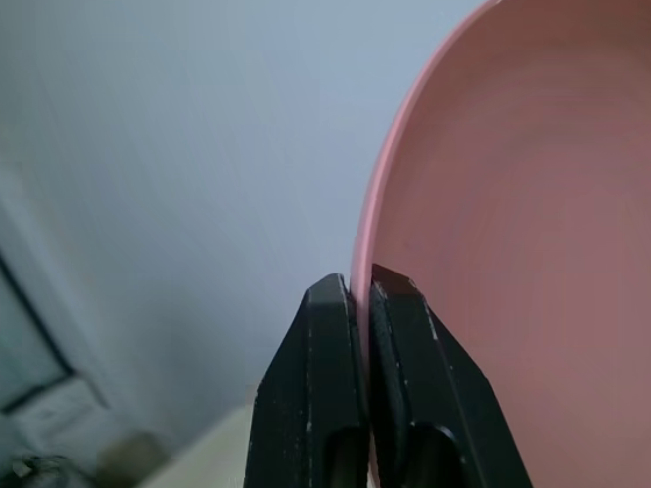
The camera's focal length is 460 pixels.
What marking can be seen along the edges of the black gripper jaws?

Pale scuffs and worn edges.

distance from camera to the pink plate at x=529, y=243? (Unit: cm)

13.5 cm

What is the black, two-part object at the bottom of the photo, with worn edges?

It is the pair of jaws of a gripper.

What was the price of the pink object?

The photo cannot show its price.

